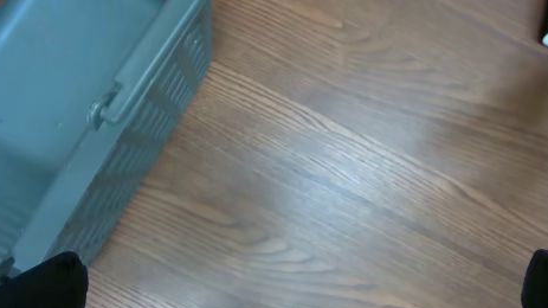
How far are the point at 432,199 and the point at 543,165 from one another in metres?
0.16

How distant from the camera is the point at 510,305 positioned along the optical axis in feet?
1.55

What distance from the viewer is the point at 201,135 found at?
0.47 m

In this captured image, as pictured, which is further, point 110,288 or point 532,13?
point 532,13

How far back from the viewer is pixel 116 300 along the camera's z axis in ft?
1.50

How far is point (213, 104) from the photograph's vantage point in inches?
18.71

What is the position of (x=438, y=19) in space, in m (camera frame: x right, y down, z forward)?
(0.219, -0.179, 0.493)

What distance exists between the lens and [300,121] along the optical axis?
0.48 meters

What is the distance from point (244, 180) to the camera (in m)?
0.47

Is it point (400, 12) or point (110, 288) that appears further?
point (400, 12)

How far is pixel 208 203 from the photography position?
46.8cm

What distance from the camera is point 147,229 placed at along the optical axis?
46.3 cm

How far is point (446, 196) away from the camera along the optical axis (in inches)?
18.84

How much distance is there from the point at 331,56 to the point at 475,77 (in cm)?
19.3

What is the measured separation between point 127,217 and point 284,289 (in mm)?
205

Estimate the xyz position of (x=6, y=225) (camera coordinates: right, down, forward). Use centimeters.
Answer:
(-30.5, 8.1, 45.4)

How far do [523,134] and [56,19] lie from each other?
611mm

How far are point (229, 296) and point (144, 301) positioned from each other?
0.10m

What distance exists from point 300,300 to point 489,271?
0.792ft

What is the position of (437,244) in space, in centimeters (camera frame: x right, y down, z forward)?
(20.4, 11.3, 47.4)
